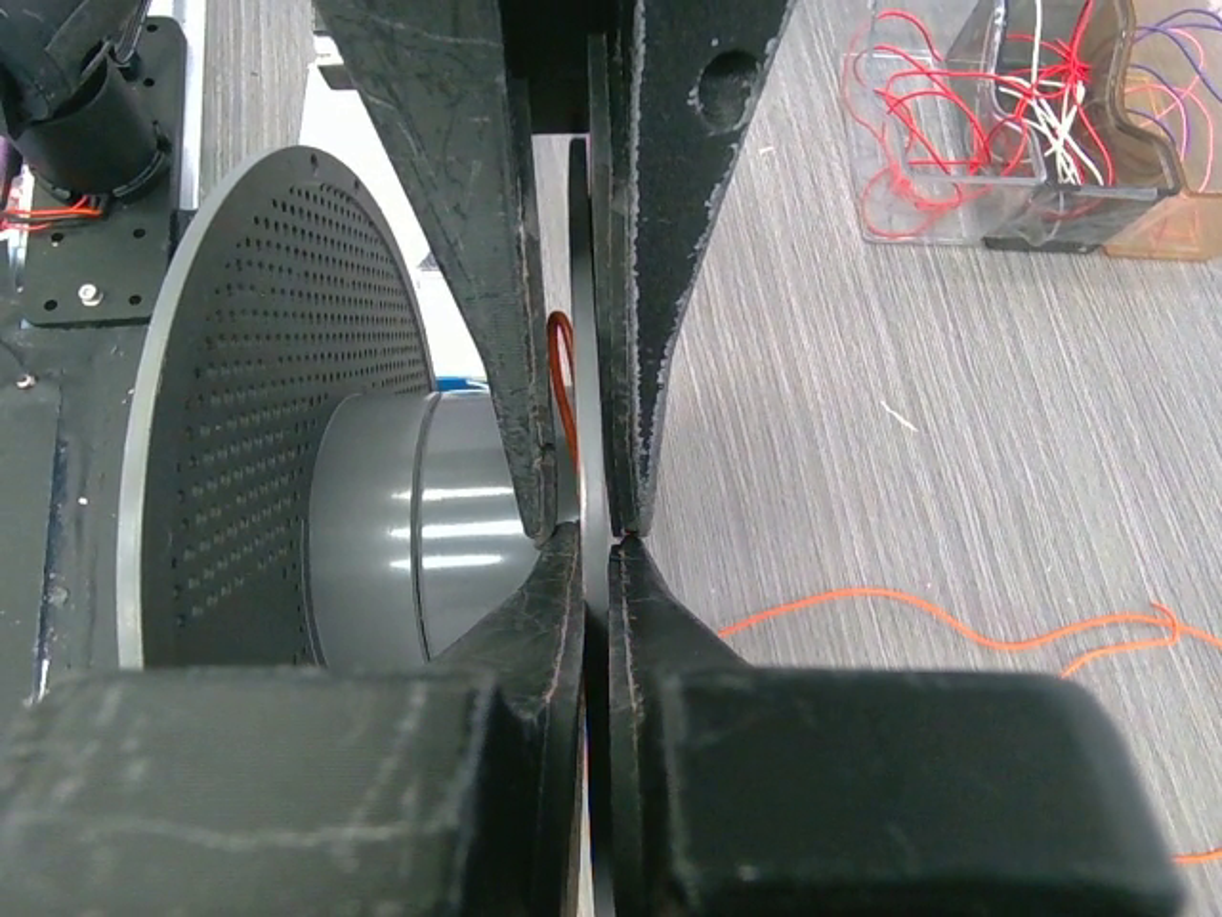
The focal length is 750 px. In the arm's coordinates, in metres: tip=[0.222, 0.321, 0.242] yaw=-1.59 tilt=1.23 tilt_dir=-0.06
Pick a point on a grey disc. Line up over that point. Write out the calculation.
Grey disc: pixel (287, 316)
Spot straight below the gripper: (599, 548)
Offset right in the image ≈ -0.066 m
Offset up in the image ≈ 0.044 m
Image right, in the arm's axes = (cos(yaw), sin(yaw)) = (cos(-1.59), sin(-1.59)) = (-0.019, -1.000)
Image up, in the arm's axes = (-sin(yaw), cos(yaw)) = (1.000, -0.019)
Move = offset right × image right + offset up × image up = -0.066 × (-0.019, -1.000) + 0.044 × (1.000, -0.019) = (0.045, 0.065) m
New position = tip + move = (0.222, 0.321) + (0.045, 0.065) = (0.267, 0.386) m
Distance to move = √(0.045² + 0.065²) = 0.079 m
Lined up before the move (within 0.02 m)? 0.079 ≥ 0.02, so no
